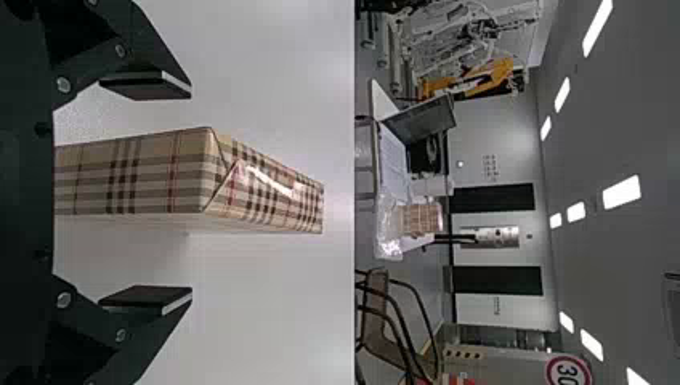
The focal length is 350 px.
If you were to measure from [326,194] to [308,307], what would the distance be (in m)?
0.152

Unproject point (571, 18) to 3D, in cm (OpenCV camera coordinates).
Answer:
(404.6, -308.8, 617.2)

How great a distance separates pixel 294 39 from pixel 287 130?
0.125 m

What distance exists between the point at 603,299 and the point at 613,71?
3.469 m

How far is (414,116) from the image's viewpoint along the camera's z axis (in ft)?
4.054

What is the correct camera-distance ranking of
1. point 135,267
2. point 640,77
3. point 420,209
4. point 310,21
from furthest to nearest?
point 640,77 > point 420,209 > point 310,21 > point 135,267

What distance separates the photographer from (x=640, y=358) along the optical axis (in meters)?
4.319

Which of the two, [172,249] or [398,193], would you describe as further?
[398,193]

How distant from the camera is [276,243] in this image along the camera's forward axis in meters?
0.360

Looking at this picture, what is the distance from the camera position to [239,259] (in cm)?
30.4

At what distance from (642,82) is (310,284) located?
16.270 feet

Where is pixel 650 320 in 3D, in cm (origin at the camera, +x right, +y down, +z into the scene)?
(349.9, 148.4, 397.1)

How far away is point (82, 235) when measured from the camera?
188 mm

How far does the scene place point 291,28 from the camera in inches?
16.84

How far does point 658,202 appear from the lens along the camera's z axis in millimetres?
3663

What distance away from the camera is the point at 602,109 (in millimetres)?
5034

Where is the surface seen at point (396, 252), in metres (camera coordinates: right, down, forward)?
(0.174, 0.209, 1.180)

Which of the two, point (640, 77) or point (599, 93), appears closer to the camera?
point (640, 77)

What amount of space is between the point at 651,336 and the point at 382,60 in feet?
14.474

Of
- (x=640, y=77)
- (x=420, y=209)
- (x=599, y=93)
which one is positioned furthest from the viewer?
(x=599, y=93)

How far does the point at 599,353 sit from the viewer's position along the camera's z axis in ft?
19.117

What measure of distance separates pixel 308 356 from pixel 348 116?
372 mm
